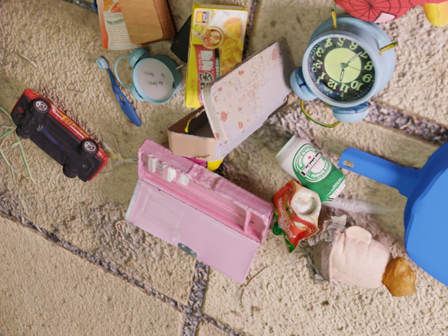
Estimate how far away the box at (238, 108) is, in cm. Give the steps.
Edge pixels: (172, 152), (290, 52)
Actual size: about 20.0 cm
Size in pixels = sqrt((290 - 172)^2 + (152 - 52)^2) = 155 px
Focal length: about 630 px
Distance from the camera = focal length * actual size / size in pixels = 630 * 20.0 / 155 = 81.3 cm
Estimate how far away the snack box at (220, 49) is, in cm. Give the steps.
Edge pixels: (208, 4), (200, 107)
Actual size: about 14.7 cm
Size in pixels = sqrt((208 - 200)^2 + (107 - 4)^2) = 103 px
Distance from the camera = focal length * actual size / size in pixels = 630 * 14.7 / 103 = 89.9 cm
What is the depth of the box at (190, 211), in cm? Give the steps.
Edge pixels: (137, 163), (268, 234)
Actual size: about 23.7 cm
Size in pixels = sqrt((268 - 137)^2 + (234 - 163)^2) = 149 px
Distance from the camera = focal length * actual size / size in pixels = 630 * 23.7 / 149 = 100.2 cm
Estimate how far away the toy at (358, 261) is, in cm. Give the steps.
Edge pixels: (302, 251), (414, 272)
Actual size: about 16.2 cm
Size in pixels = sqrt((414 - 302)^2 + (272 - 251)^2) = 114 px
Distance from the camera = focal length * actual size / size in pixels = 630 * 16.2 / 114 = 89.5 cm
